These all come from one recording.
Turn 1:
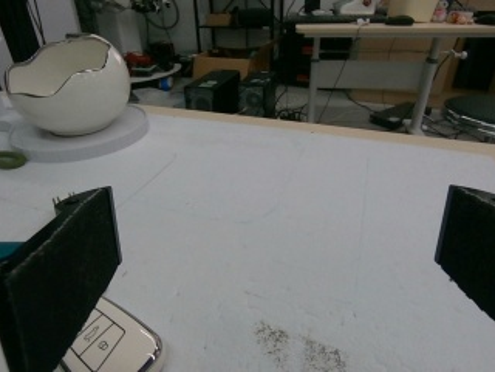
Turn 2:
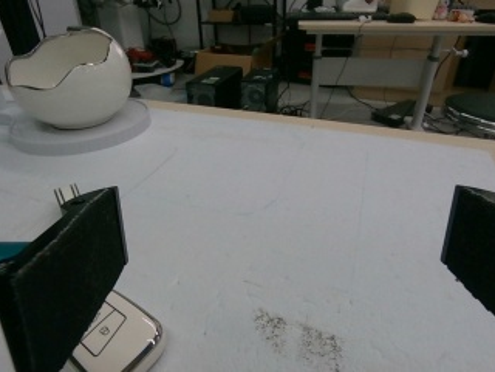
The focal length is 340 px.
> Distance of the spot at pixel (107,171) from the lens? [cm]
about 33.8 cm
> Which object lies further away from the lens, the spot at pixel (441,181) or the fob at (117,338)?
the spot at pixel (441,181)
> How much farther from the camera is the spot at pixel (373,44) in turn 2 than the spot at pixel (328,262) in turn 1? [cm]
167.3 cm
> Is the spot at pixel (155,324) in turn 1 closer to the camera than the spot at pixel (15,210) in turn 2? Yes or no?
yes
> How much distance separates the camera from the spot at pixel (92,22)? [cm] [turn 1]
about 245.9 cm
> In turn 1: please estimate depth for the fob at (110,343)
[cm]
about 16.6 cm
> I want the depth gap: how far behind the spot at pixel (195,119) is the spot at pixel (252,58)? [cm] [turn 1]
about 204.0 cm
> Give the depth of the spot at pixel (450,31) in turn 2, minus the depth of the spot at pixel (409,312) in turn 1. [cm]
101.9 cm
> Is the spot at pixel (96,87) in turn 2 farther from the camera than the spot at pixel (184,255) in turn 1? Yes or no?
yes
